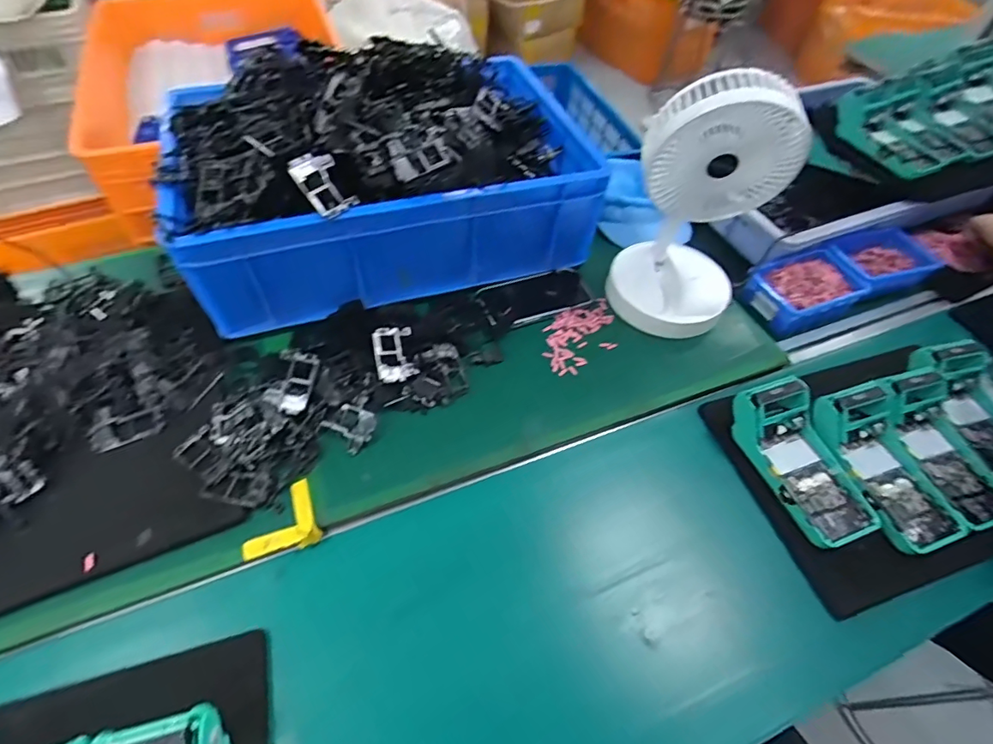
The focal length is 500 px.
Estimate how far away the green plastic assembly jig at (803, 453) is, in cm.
52.1
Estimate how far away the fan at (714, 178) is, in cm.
58.3
